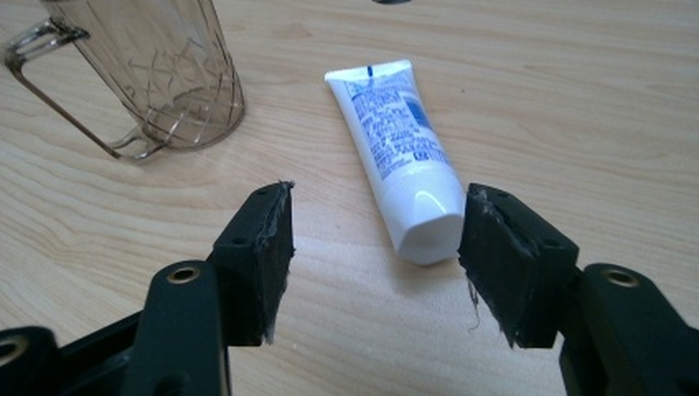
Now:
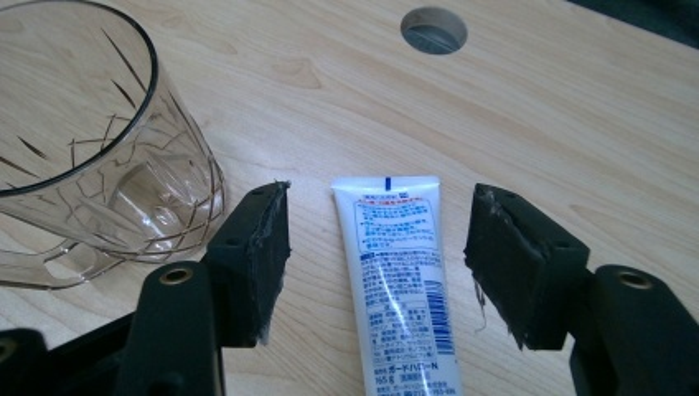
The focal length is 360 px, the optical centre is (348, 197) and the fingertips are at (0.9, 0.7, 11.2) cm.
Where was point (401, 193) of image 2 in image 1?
[382, 76]
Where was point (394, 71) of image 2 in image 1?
[366, 18]
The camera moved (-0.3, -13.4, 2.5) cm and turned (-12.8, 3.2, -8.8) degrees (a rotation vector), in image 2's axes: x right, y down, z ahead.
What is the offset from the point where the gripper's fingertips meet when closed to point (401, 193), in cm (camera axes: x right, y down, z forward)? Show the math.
In image 1: (382, 76)
Lens distortion: small
With the camera's turn undone = (382, 76) rotated by (12.8, -3.2, 8.8) degrees = (391, -15)
Shift in y = -15 − 193 = -208 px
Pixels from centre = -15 − 197 = -212 px
Depth = (focal length × move down − pixels from centre × move ahead) / shift = (360 × (-13.4) − (-212) × 2.5) / (-208) = (-4824 − (-530)) / (-208) = -4294 / (-208) = 20.6 cm
Right of the camera = (x − centre x) × depth / focal length = (401 − 348) × 20.6 / 360 = 3.0 cm
Down from the camera = (y − centre y) × depth / focal length = (193 − 197) × 20.6 / 360 = -0.2 cm
Offset = (right, down, depth) − fingertips = (3.0, -0.2, 20.6) − (0.9, 0.7, 11.2) = (2.1, -0.9, 9.4) cm
Between the fingers? no
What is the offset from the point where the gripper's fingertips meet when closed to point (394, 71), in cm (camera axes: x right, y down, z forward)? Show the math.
In image 1: (366, 18)
Lens distortion: small
With the camera's turn undone = (366, 18) rotated by (12.8, -3.2, 8.8) degrees = (385, -91)
Shift in y = -91 − 71 = -162 px
Pixels from centre = -91 − 197 = -288 px
Depth = (focal length × move down − pixels from centre × move ahead) / shift = (360 × (-13.4) − (-288) × 2.5) / (-162) = (-4824 − (-720)) / (-162) = -4104 / (-162) = 25.3 cm
Right of the camera = (x − centre x) × depth / focal length = (394 − 348) × 25.3 / 360 = 3.2 cm
Down from the camera = (y − centre y) × depth / focal length = (71 − 197) × 25.3 / 360 = -8.9 cm
Offset = (right, down, depth) − fingertips = (3.2, -8.9, 25.3) − (0.9, 0.7, 11.2) = (2.3, -9.6, 14.1) cm
Between the fingers? no
